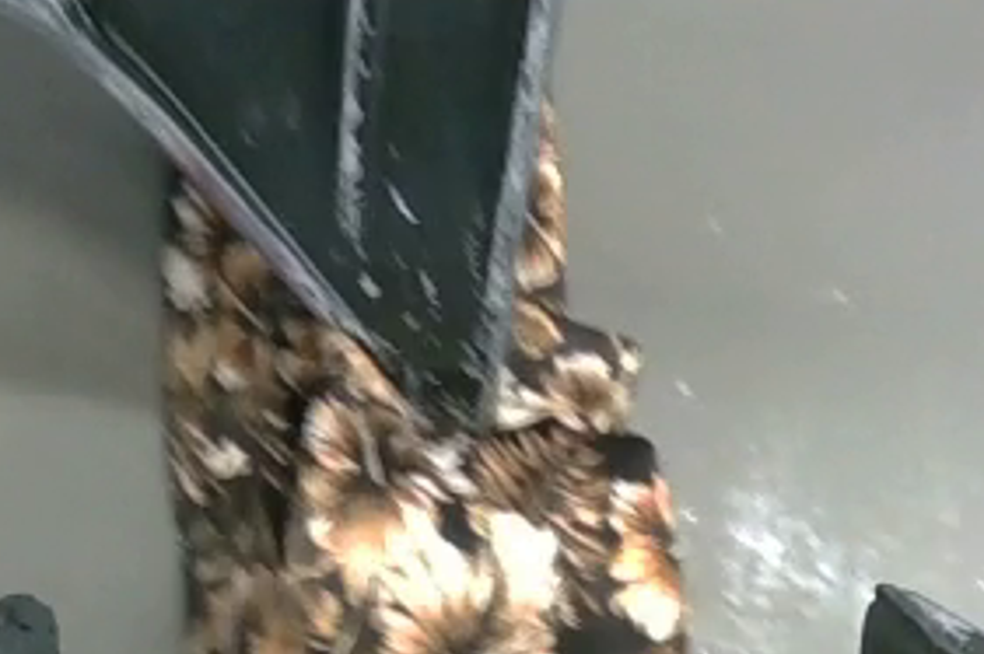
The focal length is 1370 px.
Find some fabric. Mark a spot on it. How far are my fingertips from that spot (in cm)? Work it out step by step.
Where the fingertips would meet: pixel (454, 629), depth ≈ 14.9 cm
Fabric: pixel (414, 606), depth ≈ 17.7 cm
Forward = object depth - fingertip depth = 17.7 - 14.9 = 2.8 cm
Right of the fingertips ≈ -0.5 cm
Down from the fingertips ≈ 0.1 cm
Straight-line distance = √(forward² + right² + down²) = √(2.8² + (-0.5)² + 0.1²) = 2.8 cm
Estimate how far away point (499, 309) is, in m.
0.18
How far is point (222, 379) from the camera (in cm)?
21.4
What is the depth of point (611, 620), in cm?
18.0
